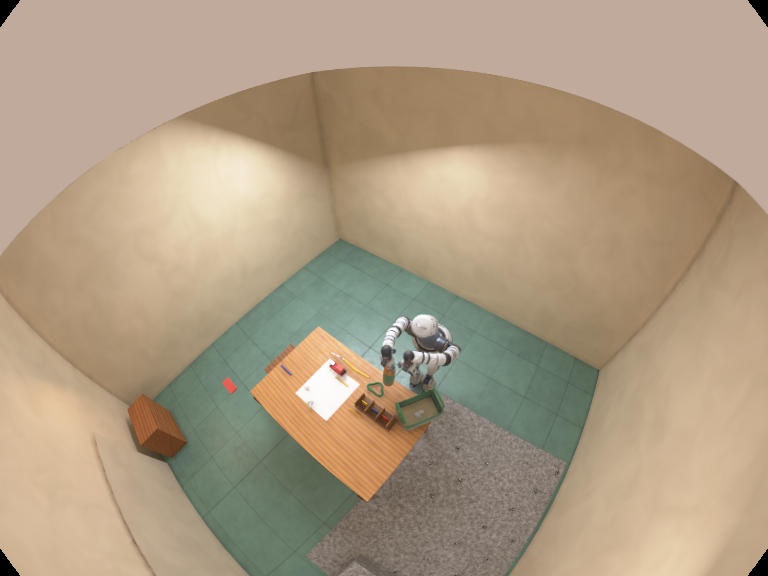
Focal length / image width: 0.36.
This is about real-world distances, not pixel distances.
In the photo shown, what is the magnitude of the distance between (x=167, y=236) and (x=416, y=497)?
11.614ft

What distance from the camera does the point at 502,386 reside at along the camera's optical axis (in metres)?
2.756

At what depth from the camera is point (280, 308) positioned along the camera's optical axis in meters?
3.671

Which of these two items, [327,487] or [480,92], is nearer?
[480,92]

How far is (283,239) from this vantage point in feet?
11.988

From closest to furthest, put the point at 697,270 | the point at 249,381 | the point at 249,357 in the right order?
the point at 697,270 < the point at 249,381 < the point at 249,357

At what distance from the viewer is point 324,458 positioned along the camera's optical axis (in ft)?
5.695

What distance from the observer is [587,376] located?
2.673 meters

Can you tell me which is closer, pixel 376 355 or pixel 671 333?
pixel 671 333

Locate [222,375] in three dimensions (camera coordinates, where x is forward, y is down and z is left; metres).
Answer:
(2.975, 1.093, 2.017)

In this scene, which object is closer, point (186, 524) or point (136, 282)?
point (186, 524)

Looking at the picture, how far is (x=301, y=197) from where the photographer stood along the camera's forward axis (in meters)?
3.571

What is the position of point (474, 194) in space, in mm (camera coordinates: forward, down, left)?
(2564, -925, -895)

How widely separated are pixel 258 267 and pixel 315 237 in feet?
3.415

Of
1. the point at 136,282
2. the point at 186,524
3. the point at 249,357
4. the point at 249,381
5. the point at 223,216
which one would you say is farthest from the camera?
the point at 249,357

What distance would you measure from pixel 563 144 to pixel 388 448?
2.671m

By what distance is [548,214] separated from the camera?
7.098 ft

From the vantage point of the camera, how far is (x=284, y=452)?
2.380 metres

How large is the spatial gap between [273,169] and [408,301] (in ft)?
7.881

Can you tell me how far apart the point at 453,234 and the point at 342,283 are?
1.710m

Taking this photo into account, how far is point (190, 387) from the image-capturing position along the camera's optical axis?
283.9 cm

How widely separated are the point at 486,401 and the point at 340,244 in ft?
10.587

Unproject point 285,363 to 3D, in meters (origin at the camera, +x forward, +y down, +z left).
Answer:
(2.287, 0.661, 0.863)
